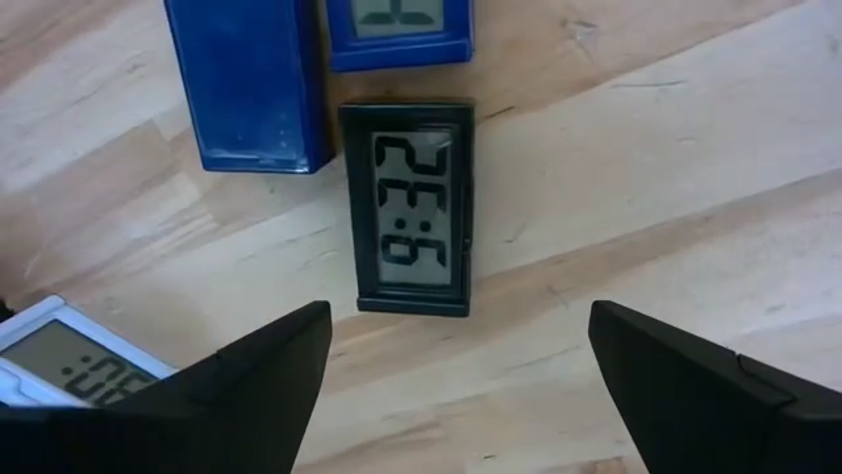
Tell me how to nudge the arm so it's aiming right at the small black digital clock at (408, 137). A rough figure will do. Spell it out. Left by one centimetre, up by four centimetres
